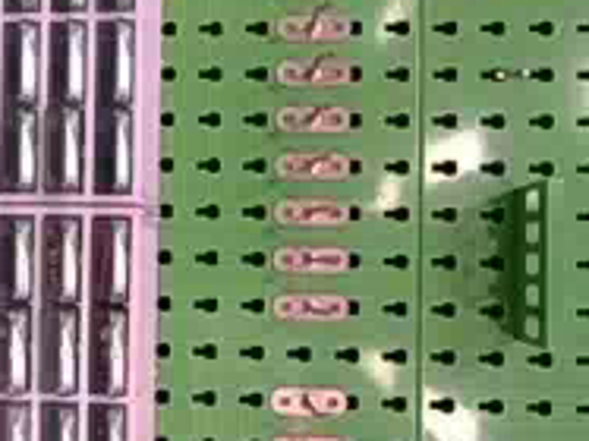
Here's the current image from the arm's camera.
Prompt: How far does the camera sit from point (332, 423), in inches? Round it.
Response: 28 inches

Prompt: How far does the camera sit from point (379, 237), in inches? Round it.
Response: 29 inches

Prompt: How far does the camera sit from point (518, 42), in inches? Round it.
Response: 30 inches

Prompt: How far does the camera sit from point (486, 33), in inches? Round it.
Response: 30 inches

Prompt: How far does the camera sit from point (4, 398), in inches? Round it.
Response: 21 inches

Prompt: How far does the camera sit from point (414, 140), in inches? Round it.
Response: 29 inches

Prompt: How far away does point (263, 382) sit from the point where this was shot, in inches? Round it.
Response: 28 inches

